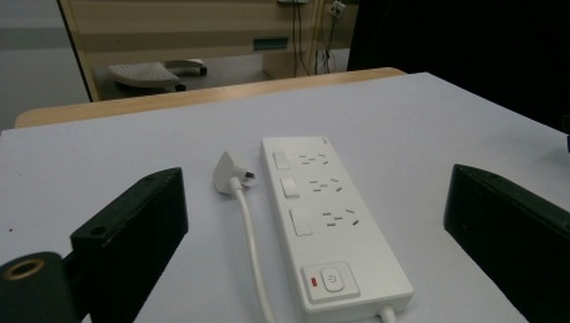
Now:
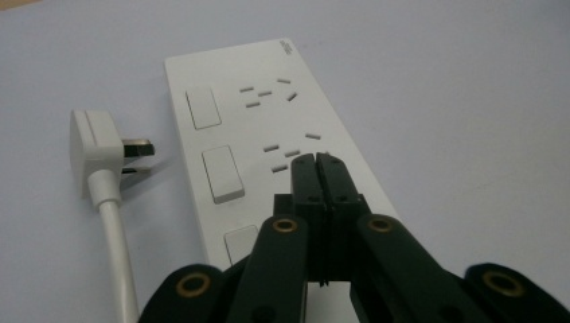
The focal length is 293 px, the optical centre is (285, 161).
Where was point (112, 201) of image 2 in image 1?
[240, 189]
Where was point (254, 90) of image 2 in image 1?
[306, 157]
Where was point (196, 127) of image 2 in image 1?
[278, 168]
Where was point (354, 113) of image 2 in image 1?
[358, 179]
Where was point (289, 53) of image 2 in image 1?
[325, 143]
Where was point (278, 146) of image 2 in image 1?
[317, 181]
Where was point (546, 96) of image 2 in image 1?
hidden
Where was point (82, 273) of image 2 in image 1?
[216, 223]
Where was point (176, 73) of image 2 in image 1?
[268, 144]
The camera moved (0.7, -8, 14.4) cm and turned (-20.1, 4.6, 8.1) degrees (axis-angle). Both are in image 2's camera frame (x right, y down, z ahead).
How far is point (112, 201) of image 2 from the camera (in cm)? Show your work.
In image 1: (240, 189)
Lens distortion: small
With the camera's turn undone = (240, 189) rotated by (20.1, -4.6, -8.1) degrees = (211, 93)
Disparity in y = 93 - 201 = -108 px
Pixels from centre = 93 - 161 = -68 px
Depth = (focal length * move down - pixels from centre * move ahead) / disparity = (293 * (-8) - (-68) * 14.4) / (-108) = (-2344 - (-979.2)) / (-108) = -1364.8 / (-108) = 12.6 cm
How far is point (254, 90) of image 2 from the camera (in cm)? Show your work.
In image 1: (306, 157)
Lens distortion: small
With the camera's turn undone = (306, 157) rotated by (20.1, -4.6, -8.1) degrees = (274, 48)
Disparity in y = 48 - 90 = -42 px
Pixels from centre = 48 - 161 = -113 px
Depth = (focal length * move down - pixels from centre * move ahead) / disparity = (293 * (-8) - (-113) * 14.4) / (-42) = (-2344 - (-1627.2)) / (-42) = -716.8 / (-42) = 17.1 cm
